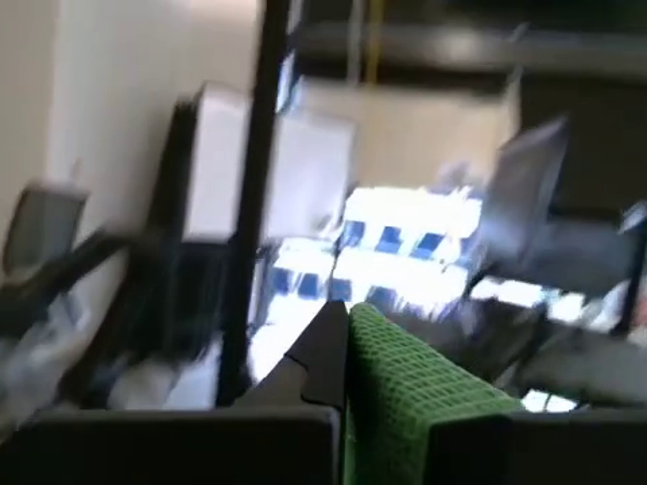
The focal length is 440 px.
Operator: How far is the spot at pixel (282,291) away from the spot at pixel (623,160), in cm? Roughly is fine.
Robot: 267 cm
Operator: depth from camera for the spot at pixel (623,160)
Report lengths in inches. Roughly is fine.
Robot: 124 in
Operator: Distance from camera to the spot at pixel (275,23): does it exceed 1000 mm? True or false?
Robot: false
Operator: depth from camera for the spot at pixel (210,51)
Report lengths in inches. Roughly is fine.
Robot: 130 in
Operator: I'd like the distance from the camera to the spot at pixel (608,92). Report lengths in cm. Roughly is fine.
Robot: 316 cm
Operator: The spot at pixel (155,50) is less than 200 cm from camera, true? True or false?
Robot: false
